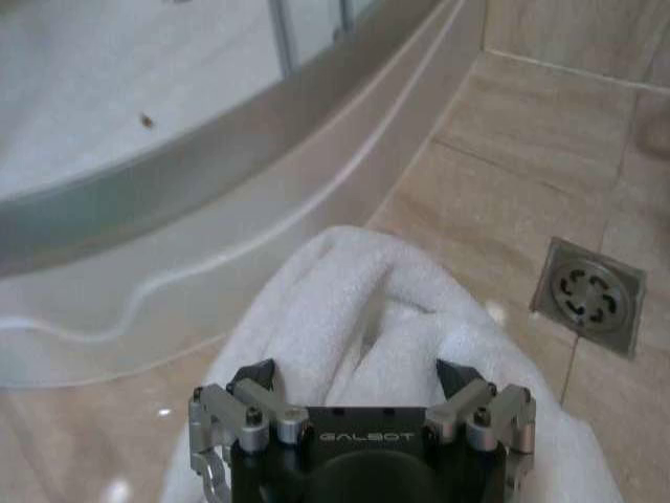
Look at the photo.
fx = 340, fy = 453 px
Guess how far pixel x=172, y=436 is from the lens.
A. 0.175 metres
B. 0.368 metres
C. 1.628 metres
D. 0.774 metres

B

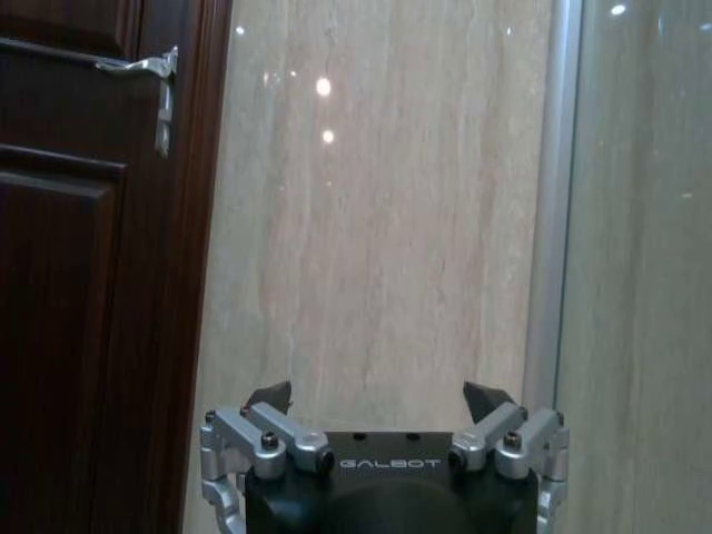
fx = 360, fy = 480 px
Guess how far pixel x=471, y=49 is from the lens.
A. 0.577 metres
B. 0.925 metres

A

